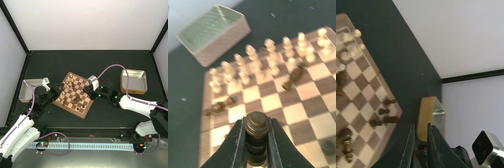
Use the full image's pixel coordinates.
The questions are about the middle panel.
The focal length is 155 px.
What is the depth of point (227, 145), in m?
0.062
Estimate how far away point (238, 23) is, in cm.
40.5
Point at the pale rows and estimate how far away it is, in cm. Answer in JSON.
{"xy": [273, 58], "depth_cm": 30.1}
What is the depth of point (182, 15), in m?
0.565
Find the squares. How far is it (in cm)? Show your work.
Location: (312, 109)
Edges: (305, 110), (324, 103)
Apparent span = sqrt((324 - 305)^2 + (110 - 103)^2) = 20 px
True span: about 2.9 cm
Depth = focal length * true span / apparent span = 155 * 2.9 / 20 = 22.5 cm
